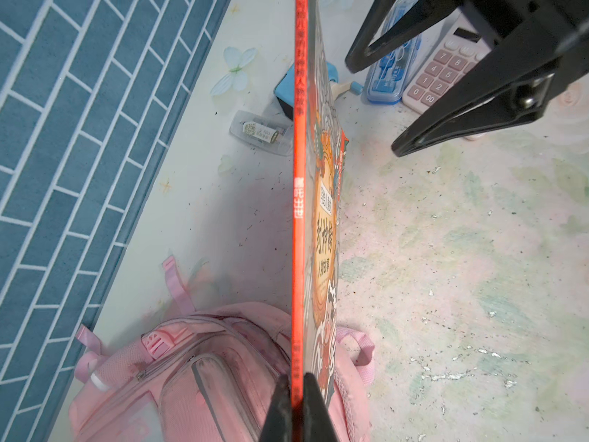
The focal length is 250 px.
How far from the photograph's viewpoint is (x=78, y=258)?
1.469 ft

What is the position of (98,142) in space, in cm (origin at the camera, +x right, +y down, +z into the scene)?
(-33.6, -12.4, 43.7)

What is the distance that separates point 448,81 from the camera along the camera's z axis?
339mm

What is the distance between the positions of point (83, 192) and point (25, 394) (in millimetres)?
351

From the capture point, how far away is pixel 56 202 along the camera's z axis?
402 mm

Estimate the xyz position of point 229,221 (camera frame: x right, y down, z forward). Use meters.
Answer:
(-0.111, 0.004, 0.424)

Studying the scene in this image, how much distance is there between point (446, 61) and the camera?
1.130 feet

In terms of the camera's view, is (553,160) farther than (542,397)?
Yes

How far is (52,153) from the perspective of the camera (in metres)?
0.385

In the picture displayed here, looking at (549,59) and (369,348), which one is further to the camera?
(369,348)

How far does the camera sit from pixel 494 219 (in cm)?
29.6

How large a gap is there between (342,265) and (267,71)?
0.365 metres

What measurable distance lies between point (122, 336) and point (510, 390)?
1.902 feet

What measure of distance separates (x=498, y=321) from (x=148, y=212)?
0.580m

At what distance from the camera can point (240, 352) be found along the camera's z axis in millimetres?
296

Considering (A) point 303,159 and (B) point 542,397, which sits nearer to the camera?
(A) point 303,159

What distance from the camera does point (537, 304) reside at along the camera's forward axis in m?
0.261

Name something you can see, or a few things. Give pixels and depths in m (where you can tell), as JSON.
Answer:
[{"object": "picture book", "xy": [298, 192], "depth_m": 0.073}, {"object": "blue pencil sharpener", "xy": [287, 89], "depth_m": 0.378}, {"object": "pink calculator", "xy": [434, 74], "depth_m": 0.348}, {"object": "blue pencil box", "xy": [392, 76], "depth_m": 0.372}, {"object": "clear plastic case", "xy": [261, 131]}]
